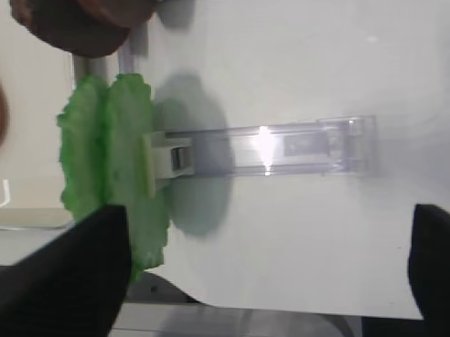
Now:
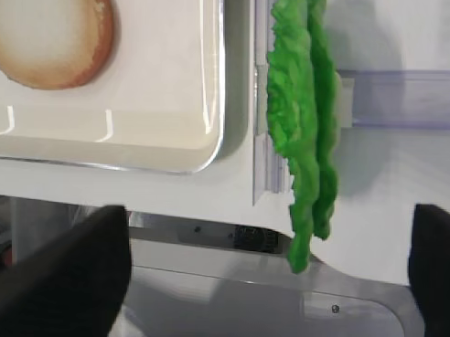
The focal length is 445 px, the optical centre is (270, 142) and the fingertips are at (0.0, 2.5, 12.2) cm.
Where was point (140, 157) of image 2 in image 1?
[29, 217]
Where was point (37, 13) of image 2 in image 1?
out of view
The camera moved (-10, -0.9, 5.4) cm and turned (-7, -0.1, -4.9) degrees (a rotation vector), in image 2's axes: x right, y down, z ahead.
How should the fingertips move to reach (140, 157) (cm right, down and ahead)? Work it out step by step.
In image 1: (29, 217)
Lens distortion: small
Corrected for the turn = (29, 217) rotated by (7, 0.1, 4.9) degrees = (29, 141)
Parallax in x = 29 - 140 = -111 px
Pixels from centre = 29 - 270 = -241 px
Depth = (focal length × move right - pixels from centre × move ahead) / parallax = (445 × (-10) - (-241) × 5.4) / (-111) = (-4450 - (-1301.4)) / (-111) = -3148.6 / (-111) = 28.4 cm
Right of the camera = (x - centre x) × depth / focal length = (140 - 270) × 28.4 / 445 = -8.3 cm
Down from the camera = (y - centre y) × depth / focal length = (157 - 142) × 28.4 / 445 = 1.0 cm
Offset = (right, down, depth) - fingertips = (-8.3, 1.0, 28.4) - (0.0, 2.5, 12.2) = (-8.3, -1.5, 16.2) cm
Between the fingers? no
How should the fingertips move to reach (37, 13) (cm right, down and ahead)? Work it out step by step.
In image 1: out of view, so can't triangulate
Depth by eye ≈ 28.2 cm
Right of the camera ≈ -14.6 cm
Down from the camera ≈ -8.1 cm
Offset = (right, down, depth) - fingertips = (-14.6, -8.1, 28.2) - (0.0, 2.5, 12.2) = (-14.6, -10.6, 16.0) cm
Between the fingers? no
